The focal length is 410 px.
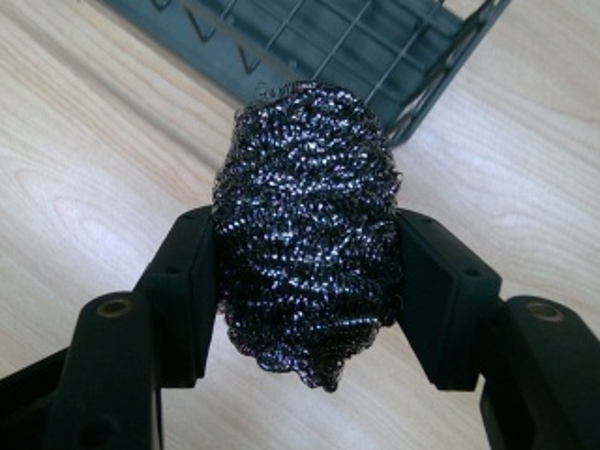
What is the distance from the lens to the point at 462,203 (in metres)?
0.244

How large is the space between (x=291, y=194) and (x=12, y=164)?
0.786 ft

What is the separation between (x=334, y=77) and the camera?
21.4 centimetres

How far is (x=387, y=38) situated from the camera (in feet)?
0.698

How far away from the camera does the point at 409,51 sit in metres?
0.211

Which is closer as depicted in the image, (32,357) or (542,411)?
(542,411)

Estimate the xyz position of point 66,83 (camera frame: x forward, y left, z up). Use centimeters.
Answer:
(23.8, 14.3, 8.7)

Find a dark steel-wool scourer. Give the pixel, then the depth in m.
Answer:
(304,229), 0.078 m

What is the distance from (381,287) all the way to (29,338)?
0.812 feet

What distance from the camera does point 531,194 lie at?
246 mm

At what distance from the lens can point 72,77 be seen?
23.8 centimetres

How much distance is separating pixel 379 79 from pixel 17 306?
0.251 m

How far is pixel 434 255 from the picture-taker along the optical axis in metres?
0.080

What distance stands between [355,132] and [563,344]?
1.94 inches

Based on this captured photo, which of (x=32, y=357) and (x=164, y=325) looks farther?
(x=32, y=357)

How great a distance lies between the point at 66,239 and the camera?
0.239m

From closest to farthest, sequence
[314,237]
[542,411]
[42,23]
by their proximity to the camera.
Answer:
[542,411] → [314,237] → [42,23]

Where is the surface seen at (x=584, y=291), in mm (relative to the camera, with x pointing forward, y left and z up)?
(247, -163, -38)
